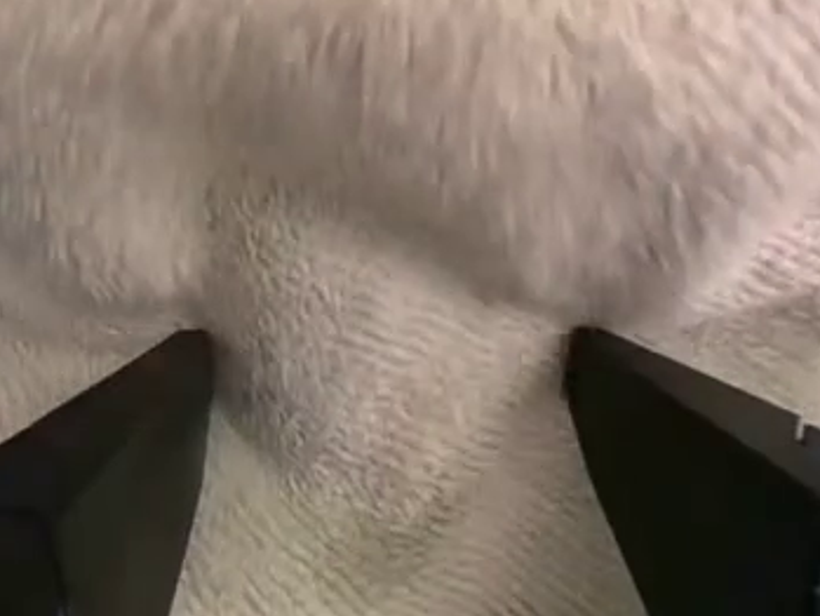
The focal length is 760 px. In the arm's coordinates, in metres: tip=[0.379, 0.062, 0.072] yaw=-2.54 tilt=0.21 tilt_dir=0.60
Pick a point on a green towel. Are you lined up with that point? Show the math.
Green towel: pixel (377, 316)
Spot straight below the gripper: (404, 361)
Offset right in the image ~ -0.003 m
Offset up in the image ~ 0.009 m
Image right, in the arm's axes = (cos(yaw), sin(yaw)) = (cos(-2.54), sin(-2.54)) = (-0.824, -0.566)
Image up, in the arm's axes = (-sin(yaw), cos(yaw)) = (0.566, -0.824)
Move = offset right * image right + offset up * image up = -0.003 * (-0.824, -0.566) + 0.009 * (0.566, -0.824) = (0.008, -0.006) m
Goal = tip + move = (0.379, 0.062) + (0.008, -0.006) = (0.387, 0.056) m
Length of the move = sqrt(0.008**2 + (-0.006)**2) = 0.010 m
Lined up (within 0.02 m)? 0.010 < 0.02, so yes
